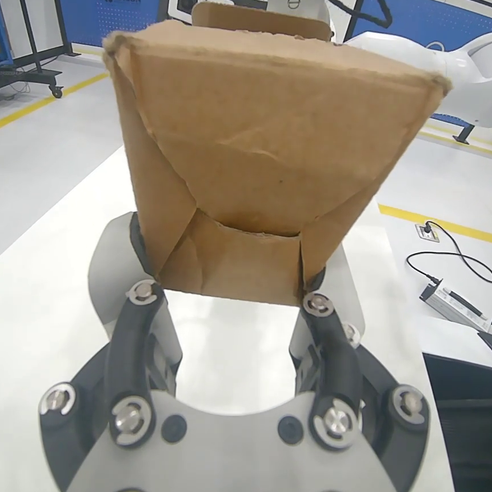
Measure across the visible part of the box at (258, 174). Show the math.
True size ≈ 11.1 cm
Edge pixels: (238, 298), (285, 15)
Size in pixels = √((285 − 238)² + (298 − 15)²) = 287 px
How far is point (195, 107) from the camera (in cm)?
6.1
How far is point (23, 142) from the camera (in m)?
1.623
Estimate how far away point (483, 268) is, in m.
1.391
